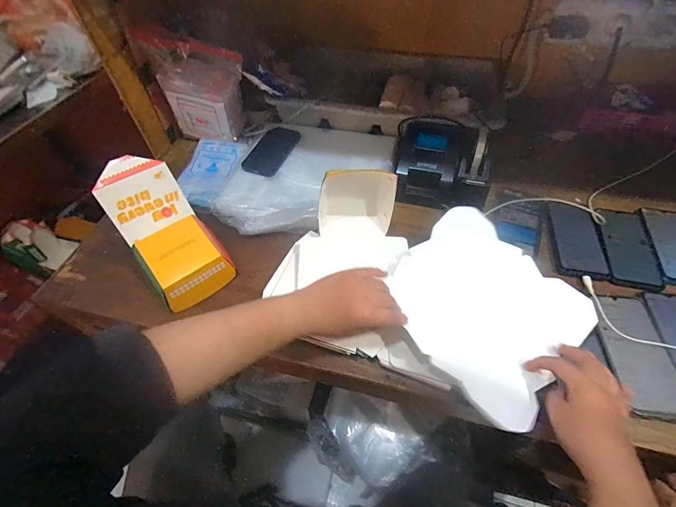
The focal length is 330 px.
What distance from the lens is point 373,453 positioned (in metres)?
0.742

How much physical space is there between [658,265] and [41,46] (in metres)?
1.360

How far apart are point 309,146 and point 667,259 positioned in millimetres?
636

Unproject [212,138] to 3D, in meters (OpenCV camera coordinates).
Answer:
(-0.258, -0.237, 0.676)

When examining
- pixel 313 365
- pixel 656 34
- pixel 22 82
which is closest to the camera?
pixel 313 365

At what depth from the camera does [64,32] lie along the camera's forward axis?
78.6 centimetres

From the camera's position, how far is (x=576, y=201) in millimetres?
594

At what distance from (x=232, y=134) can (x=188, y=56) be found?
0.153 metres

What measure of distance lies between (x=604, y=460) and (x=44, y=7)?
4.588 feet

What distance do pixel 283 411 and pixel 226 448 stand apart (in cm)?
19.0

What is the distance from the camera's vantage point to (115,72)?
21.71 inches

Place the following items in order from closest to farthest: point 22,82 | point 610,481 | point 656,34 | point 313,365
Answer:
point 610,481 < point 313,365 < point 656,34 < point 22,82

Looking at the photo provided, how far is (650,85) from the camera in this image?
0.630m

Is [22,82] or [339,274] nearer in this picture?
[339,274]

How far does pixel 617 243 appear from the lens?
53.8 cm

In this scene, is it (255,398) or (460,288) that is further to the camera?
(255,398)

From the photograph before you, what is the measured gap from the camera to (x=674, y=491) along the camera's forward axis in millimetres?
333

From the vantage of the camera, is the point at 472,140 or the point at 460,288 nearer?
the point at 460,288

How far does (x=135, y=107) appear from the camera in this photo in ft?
2.032

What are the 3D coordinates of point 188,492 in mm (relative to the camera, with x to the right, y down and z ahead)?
(-420, 673, 924)

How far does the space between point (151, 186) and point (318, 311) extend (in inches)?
13.27

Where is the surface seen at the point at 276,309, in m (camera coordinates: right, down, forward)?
(-0.066, 0.061, 0.355)

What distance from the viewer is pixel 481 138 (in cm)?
57.9
